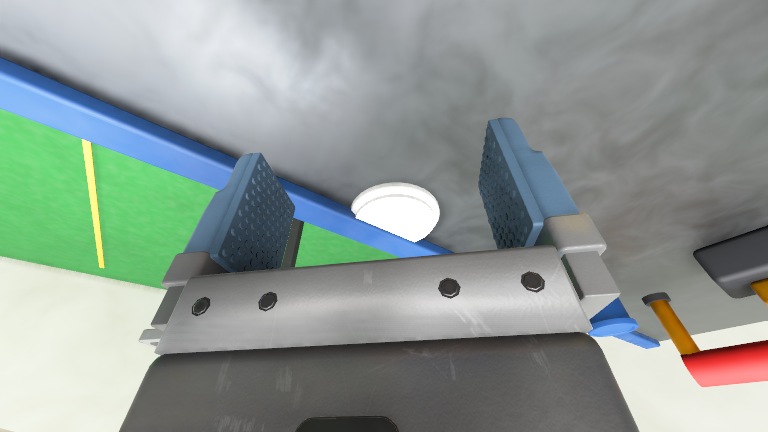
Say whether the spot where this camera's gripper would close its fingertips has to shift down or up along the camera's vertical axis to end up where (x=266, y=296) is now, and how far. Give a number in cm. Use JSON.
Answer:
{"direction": "down", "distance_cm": 4.1}

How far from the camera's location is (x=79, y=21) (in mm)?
168

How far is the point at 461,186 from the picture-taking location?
0.281 meters

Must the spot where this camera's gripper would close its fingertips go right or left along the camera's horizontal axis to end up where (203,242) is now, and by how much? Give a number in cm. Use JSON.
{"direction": "left", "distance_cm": 5.6}

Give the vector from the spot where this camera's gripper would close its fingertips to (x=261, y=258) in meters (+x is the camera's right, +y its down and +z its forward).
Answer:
(-0.046, 0.039, -0.017)

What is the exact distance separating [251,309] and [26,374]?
299.4cm

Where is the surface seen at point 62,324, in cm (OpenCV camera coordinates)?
(-228.2, 77.0, 197.4)

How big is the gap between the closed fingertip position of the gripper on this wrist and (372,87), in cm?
10.1

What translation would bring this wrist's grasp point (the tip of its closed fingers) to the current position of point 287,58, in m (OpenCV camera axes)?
(-0.061, -0.084, 0.056)

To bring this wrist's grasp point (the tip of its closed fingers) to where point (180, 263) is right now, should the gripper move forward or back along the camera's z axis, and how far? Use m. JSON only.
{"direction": "back", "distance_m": 0.044}

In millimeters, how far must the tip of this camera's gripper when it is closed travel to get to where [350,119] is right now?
109

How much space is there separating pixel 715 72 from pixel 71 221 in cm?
258.3

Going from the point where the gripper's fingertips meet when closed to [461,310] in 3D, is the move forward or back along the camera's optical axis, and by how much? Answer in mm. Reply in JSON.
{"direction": "back", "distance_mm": 71}

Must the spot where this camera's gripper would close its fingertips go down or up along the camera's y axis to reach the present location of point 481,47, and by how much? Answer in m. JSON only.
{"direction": "up", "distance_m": 0.089}

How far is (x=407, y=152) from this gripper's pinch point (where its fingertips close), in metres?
0.125

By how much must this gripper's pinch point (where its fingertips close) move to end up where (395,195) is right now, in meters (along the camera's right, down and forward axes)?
(0.015, 0.001, 0.143)

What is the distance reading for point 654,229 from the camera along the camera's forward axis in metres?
0.344

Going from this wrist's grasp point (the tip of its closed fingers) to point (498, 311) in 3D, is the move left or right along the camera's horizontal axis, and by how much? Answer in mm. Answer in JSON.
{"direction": "right", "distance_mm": 27}

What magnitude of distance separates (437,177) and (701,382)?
1.457 ft

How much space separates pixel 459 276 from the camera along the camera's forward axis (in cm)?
6.3
